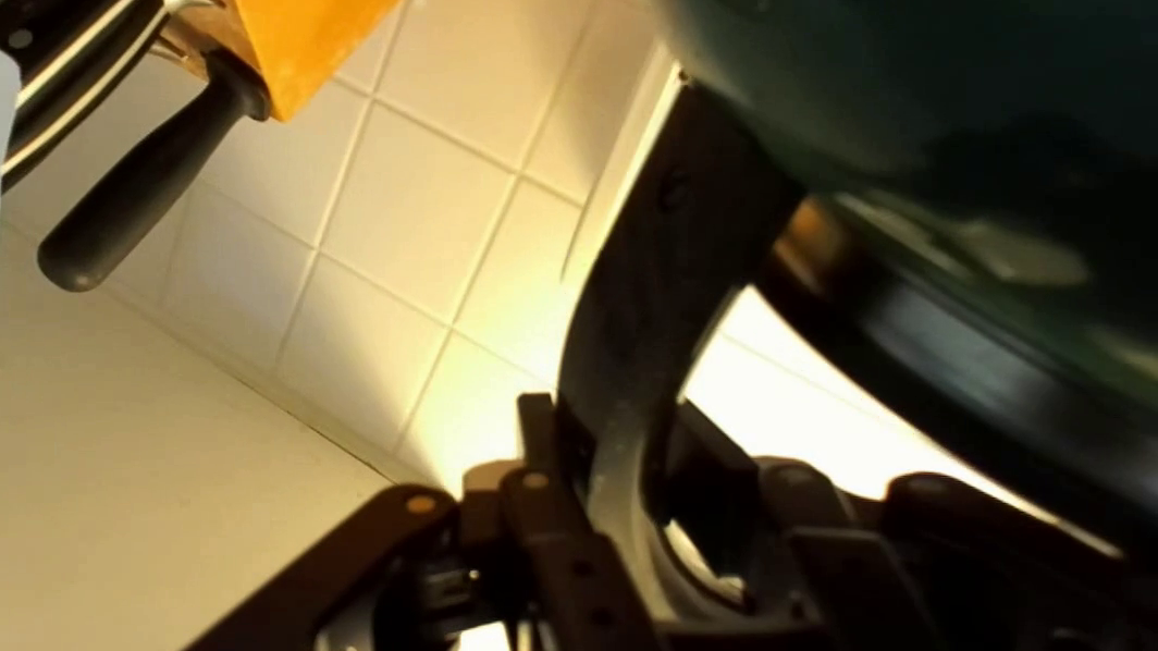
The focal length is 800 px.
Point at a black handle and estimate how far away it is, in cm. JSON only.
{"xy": [144, 183], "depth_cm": 29.7}
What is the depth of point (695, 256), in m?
0.115
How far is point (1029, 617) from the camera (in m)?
0.101
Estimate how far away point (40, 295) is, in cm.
60.3
